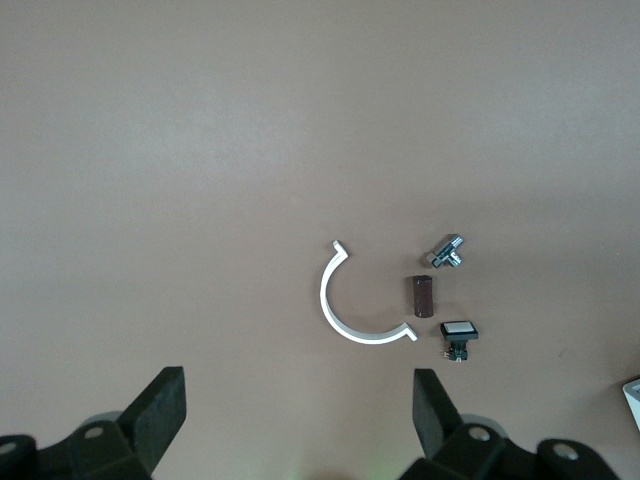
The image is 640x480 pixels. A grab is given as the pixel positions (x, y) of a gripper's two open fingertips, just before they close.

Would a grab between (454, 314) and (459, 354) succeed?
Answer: No

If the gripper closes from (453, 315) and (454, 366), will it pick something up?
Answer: Yes

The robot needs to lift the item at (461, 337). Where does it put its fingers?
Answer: [[441, 358], [476, 320]]

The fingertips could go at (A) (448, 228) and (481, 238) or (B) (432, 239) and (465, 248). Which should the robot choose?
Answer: B

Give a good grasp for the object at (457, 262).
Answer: [[427, 270], [461, 229]]

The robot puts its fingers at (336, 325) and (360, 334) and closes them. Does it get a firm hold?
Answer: No

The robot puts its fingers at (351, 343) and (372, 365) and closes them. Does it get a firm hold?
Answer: No

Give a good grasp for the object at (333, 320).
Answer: [[327, 326], [343, 313]]

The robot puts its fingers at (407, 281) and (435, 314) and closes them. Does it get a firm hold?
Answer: No

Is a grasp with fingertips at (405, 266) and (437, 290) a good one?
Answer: No

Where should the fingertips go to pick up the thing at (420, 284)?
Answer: [[406, 295], [436, 294]]

